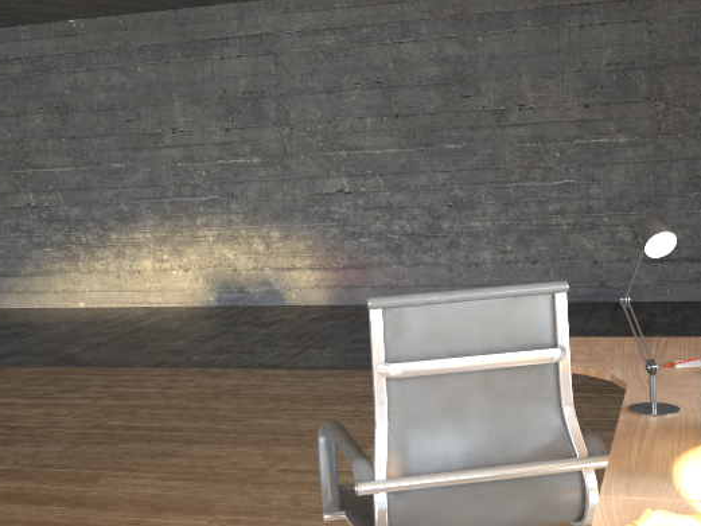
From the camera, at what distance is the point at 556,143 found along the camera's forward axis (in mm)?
9365

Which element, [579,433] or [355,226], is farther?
[355,226]

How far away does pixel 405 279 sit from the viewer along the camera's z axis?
9833 millimetres

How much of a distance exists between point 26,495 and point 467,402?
8.85ft

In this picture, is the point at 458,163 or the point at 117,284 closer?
the point at 458,163

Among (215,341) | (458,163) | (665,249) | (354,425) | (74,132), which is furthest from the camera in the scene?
(74,132)

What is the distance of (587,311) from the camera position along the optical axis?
355 inches

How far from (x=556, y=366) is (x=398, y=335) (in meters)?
0.36

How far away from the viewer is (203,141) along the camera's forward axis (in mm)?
10173

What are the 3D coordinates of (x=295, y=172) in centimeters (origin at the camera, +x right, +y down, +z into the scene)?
(-47, -76, 998)

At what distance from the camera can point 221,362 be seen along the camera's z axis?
773 cm

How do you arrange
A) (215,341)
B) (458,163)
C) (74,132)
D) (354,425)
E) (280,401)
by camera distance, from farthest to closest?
(74,132) → (458,163) → (215,341) → (280,401) → (354,425)

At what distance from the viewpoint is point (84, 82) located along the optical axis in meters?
10.4

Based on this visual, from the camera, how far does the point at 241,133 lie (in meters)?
10.1

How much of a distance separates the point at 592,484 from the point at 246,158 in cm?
771

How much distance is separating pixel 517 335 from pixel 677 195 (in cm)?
692

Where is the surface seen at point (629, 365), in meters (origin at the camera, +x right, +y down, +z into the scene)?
(0.69, 0.25, 3.06)

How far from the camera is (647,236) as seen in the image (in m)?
2.47

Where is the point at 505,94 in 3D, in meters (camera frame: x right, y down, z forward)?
(1.22, -1.33, 9.42)

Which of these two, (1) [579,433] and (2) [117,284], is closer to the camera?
(1) [579,433]

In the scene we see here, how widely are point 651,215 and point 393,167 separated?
204 centimetres

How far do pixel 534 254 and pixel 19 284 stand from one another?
470 cm

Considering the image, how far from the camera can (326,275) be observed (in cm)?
1001
